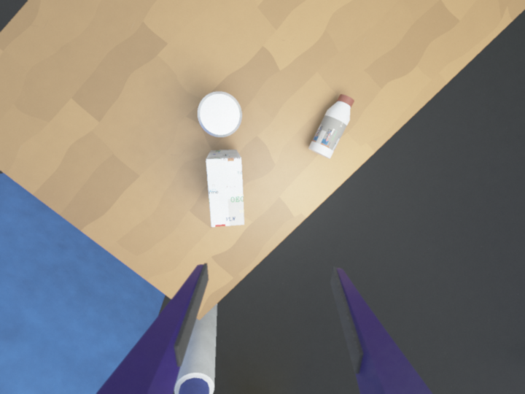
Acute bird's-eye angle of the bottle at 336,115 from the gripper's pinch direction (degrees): 65
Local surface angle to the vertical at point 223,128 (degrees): 90
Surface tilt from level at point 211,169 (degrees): 0
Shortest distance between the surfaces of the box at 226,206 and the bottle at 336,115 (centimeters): 13.9
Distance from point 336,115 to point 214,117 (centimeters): 23.3
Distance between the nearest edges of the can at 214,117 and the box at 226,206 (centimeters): 2.8
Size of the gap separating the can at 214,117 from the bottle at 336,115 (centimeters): 14.4
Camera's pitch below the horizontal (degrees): 74
